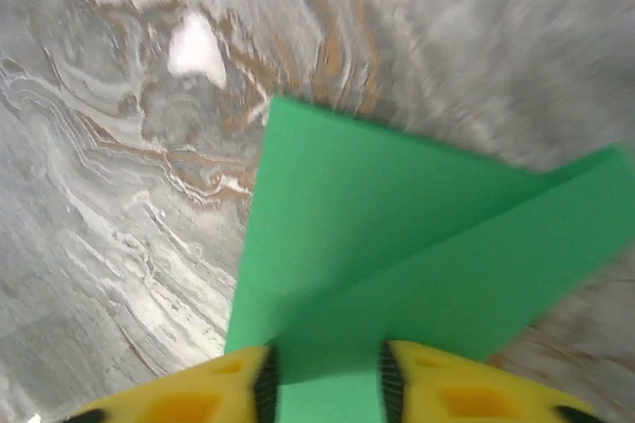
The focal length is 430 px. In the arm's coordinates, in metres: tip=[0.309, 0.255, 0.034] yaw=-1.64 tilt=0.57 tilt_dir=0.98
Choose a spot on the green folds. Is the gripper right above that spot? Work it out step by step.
Green folds: pixel (411, 234)
Spot straight below the gripper: (341, 352)
Error right in the picture ≈ 0.015 m
Error up in the picture ≈ 0.028 m
Picture right, in the arm's axes = (cos(yaw), sin(yaw)) = (cos(-1.64), sin(-1.64)) = (-0.069, -0.998)
Picture up, in the arm's axes = (-sin(yaw), cos(yaw)) = (0.998, -0.069)
Move = error right × picture right + error up × picture up = 0.015 × (-0.069, -0.998) + 0.028 × (0.998, -0.069) = (0.027, -0.017) m
New position = tip + move = (0.309, 0.255) + (0.027, -0.017) = (0.336, 0.238) m
Length of the move = √(0.027² + (-0.017)²) = 0.032 m
Lined up (within 0.02 m)? 0.032 ≥ 0.02, so no
